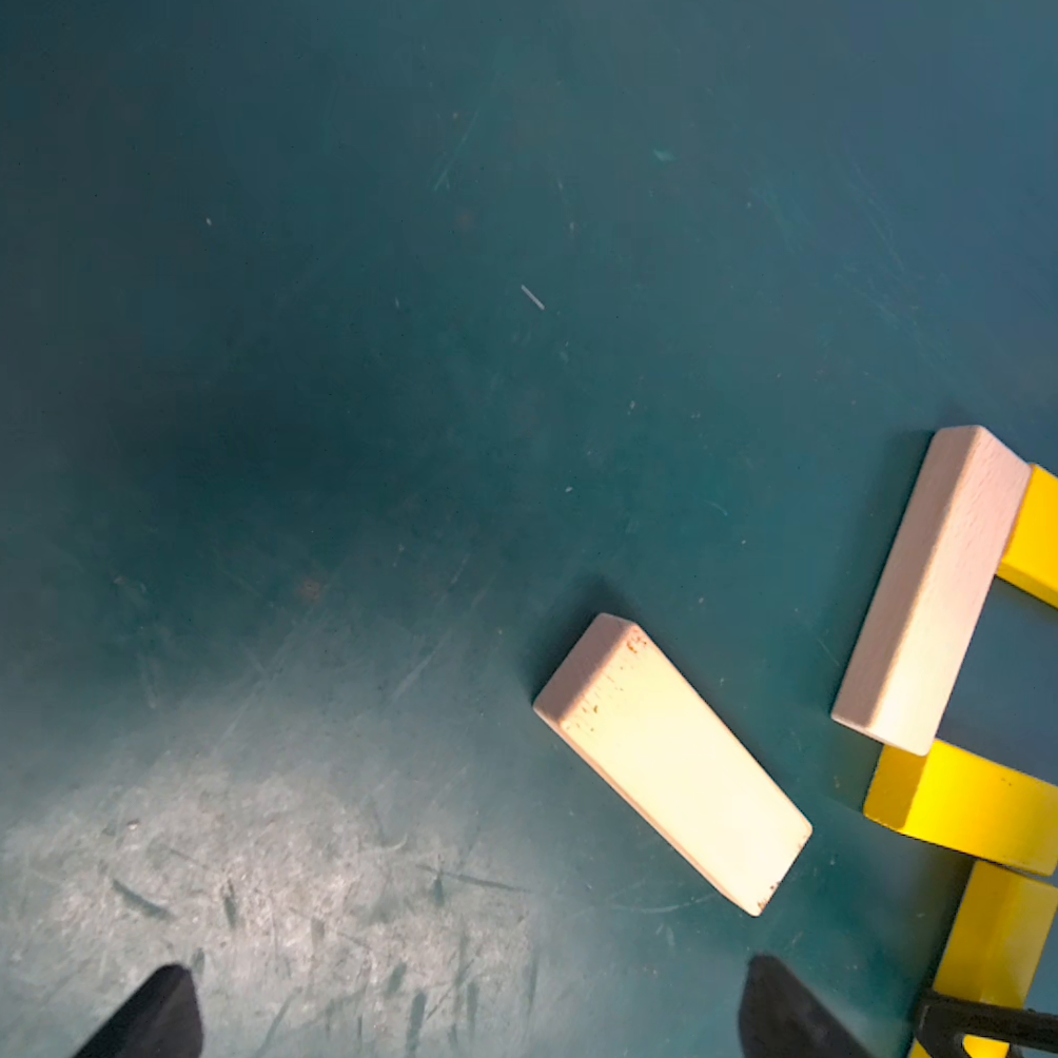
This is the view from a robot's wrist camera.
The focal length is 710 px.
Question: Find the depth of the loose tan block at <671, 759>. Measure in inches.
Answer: approximately 6.8in

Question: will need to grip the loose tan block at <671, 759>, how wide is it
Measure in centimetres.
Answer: approximately 2.9cm

